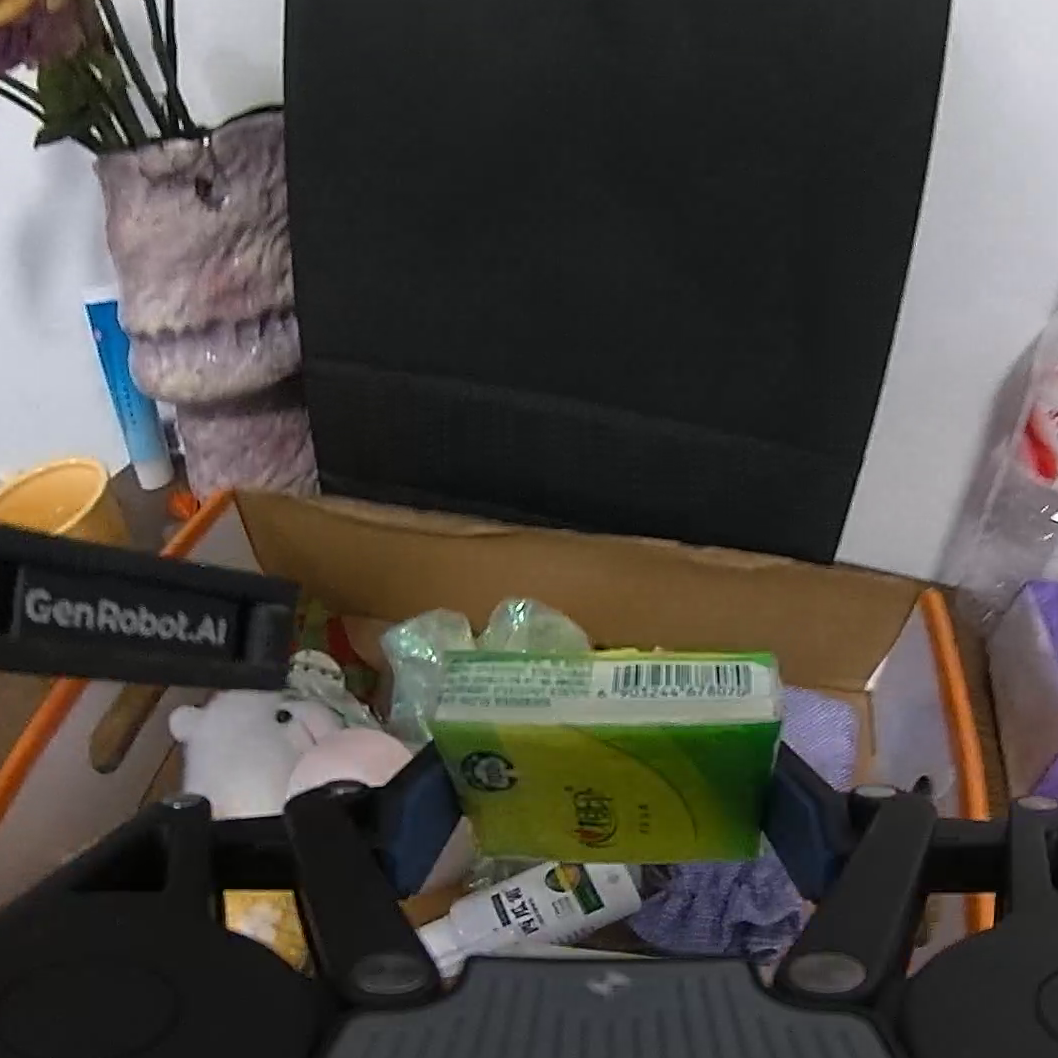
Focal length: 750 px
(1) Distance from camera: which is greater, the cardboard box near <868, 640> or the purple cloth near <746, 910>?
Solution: Farther: the cardboard box
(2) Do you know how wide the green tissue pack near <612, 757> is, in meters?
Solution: roughly 0.057 m
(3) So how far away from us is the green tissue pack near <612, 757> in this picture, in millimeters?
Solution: Depth: 122 mm.
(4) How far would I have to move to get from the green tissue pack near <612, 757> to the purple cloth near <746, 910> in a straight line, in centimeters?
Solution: It comes to 13.9 cm.
